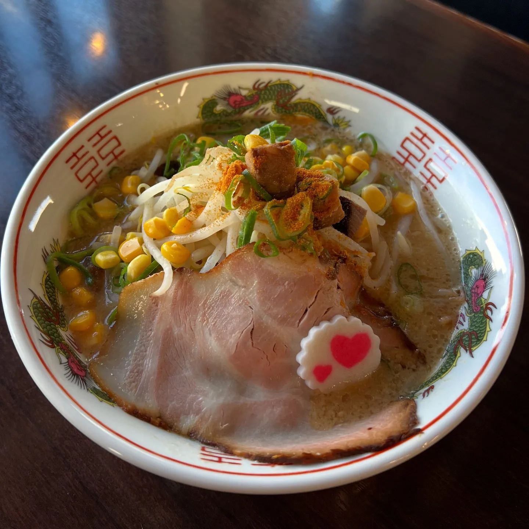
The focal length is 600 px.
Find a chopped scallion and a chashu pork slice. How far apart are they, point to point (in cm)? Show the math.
Chopped scallion: pixel (247, 228), depth ≈ 24.1 cm
Chashu pork slice: pixel (238, 359), depth ≈ 23.2 cm
Offset across the image ≈ 5.1 cm
Depth offset = 24.1 - 23.2 = 0.9 cm
Total distance = √(offset across the image² + depth offset²) = √(5.1² + 0.9²) = 5.2 cm
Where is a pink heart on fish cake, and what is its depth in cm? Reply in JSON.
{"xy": [350, 348], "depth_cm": 23.0}
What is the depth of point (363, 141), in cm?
31.4
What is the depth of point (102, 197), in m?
0.291
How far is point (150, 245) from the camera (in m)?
0.258
